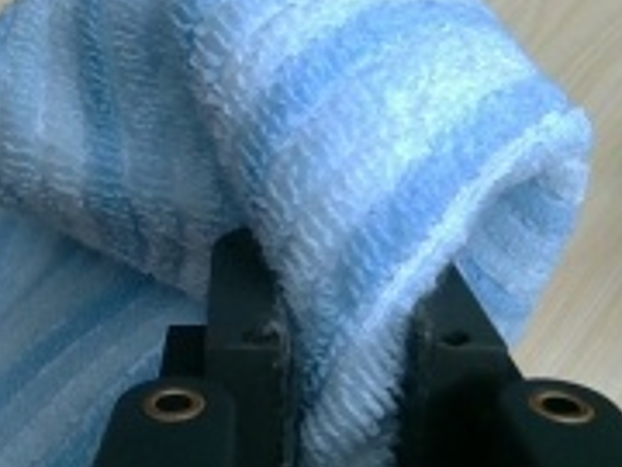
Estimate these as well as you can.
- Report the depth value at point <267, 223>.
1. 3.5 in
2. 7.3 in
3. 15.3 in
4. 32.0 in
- 1
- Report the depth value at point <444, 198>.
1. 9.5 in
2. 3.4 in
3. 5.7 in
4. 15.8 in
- 2
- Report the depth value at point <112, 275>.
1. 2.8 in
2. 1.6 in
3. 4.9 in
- 3
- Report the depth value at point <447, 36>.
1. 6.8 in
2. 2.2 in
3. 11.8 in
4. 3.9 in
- 4
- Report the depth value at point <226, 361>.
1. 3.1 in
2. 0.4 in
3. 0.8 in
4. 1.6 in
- 1
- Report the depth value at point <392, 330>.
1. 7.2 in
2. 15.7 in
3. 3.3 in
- 3
